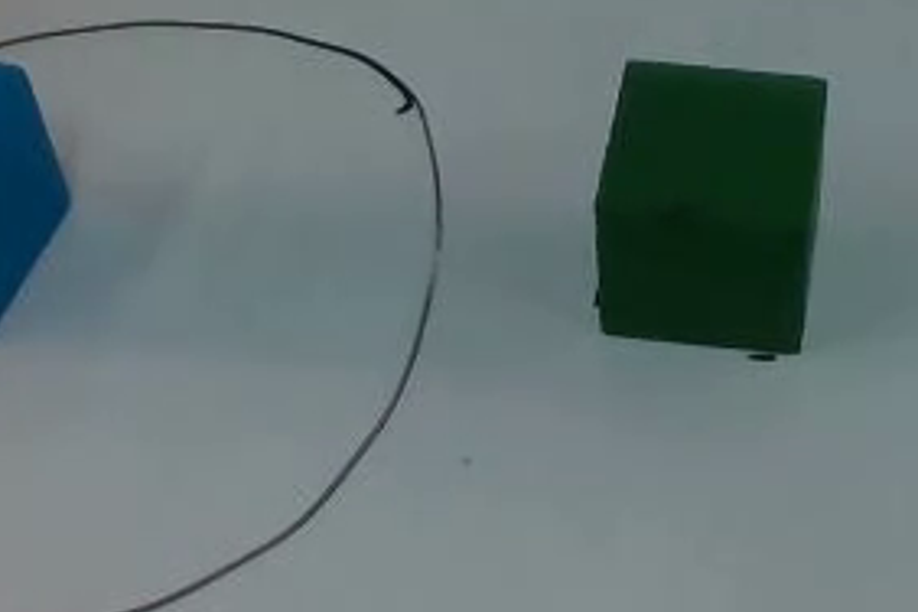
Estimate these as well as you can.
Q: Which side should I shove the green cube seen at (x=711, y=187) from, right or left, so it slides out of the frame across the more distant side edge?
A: right
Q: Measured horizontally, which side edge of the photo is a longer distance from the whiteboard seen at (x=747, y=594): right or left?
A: left
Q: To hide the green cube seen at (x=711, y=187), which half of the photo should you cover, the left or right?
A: right
